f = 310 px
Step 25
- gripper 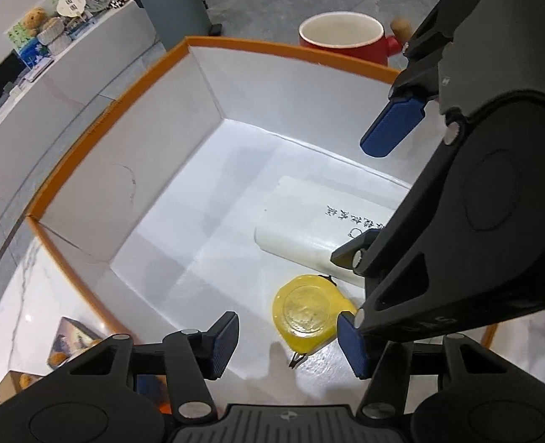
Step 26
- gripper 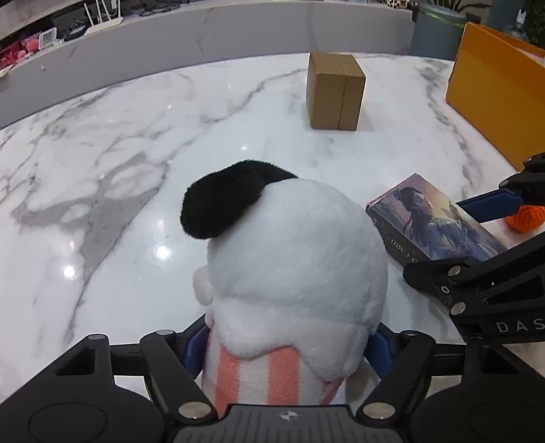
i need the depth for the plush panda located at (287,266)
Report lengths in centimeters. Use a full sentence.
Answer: The distance from the camera to the plush panda located at (287,266) is 9.3 centimetres.
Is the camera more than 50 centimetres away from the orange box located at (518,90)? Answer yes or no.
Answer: No.
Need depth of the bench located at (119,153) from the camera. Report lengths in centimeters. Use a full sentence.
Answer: From where the picture was taken, the bench located at (119,153) is about 26.2 centimetres away.
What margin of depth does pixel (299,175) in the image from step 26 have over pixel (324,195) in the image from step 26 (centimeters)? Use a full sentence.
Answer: Along the optical axis, pixel (299,175) in the image from step 26 lies beyond pixel (324,195) in the image from step 26 by 13.0 centimetres.
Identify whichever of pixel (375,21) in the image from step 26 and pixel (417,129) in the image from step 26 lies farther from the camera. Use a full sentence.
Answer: Comparing how far pixel (375,21) in the image from step 26 and pixel (417,129) in the image from step 26 are from the camera, the farther is pixel (375,21) in the image from step 26.
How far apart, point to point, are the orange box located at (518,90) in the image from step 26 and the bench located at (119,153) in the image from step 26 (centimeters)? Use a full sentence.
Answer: The orange box located at (518,90) in the image from step 26 and the bench located at (119,153) in the image from step 26 are 39.4 centimetres apart.
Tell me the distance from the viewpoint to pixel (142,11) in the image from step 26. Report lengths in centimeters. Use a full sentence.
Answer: Pixel (142,11) in the image from step 26 appears at a camera distance of 127.0 centimetres.
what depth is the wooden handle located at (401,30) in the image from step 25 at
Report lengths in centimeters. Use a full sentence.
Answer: The wooden handle located at (401,30) in the image from step 25 is at a depth of 23.9 centimetres.
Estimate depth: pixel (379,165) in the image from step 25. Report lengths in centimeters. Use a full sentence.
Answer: The depth at pixel (379,165) in the image from step 25 is 25.6 centimetres.
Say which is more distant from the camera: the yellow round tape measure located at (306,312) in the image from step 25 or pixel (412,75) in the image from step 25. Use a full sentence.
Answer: Seen from the camera, of the yellow round tape measure located at (306,312) in the image from step 25 and pixel (412,75) in the image from step 25 the further one is the yellow round tape measure located at (306,312) in the image from step 25.
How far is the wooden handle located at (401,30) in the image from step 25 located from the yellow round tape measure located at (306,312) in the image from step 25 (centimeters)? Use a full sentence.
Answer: The 3D distance between the wooden handle located at (401,30) in the image from step 25 and the yellow round tape measure located at (306,312) in the image from step 25 comes to 26.8 centimetres.
